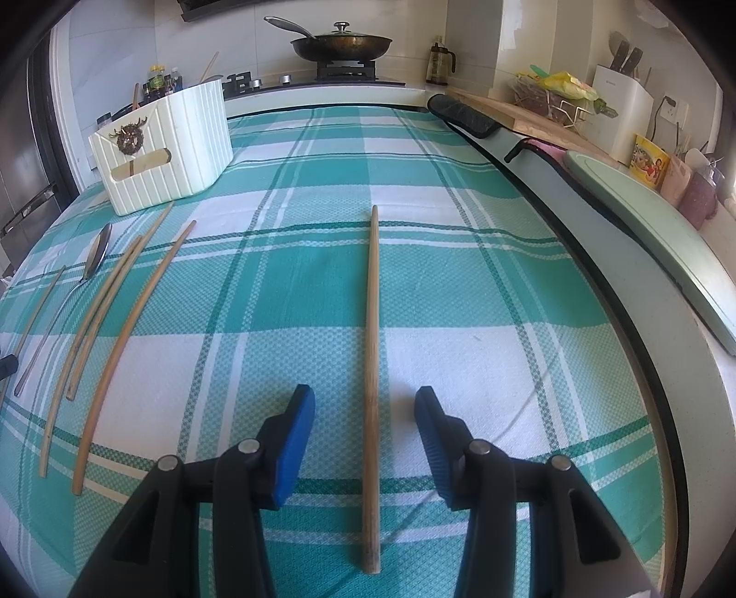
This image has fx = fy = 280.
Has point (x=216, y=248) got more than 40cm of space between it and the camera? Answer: no
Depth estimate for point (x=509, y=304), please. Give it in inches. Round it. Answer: It's 6in away.
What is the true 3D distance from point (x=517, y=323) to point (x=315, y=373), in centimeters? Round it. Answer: I get 12cm.
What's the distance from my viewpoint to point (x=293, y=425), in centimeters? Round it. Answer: Estimated at 9cm.
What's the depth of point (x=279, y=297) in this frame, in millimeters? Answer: I'd estimate 161mm.
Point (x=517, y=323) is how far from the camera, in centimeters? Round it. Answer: Around 15cm.
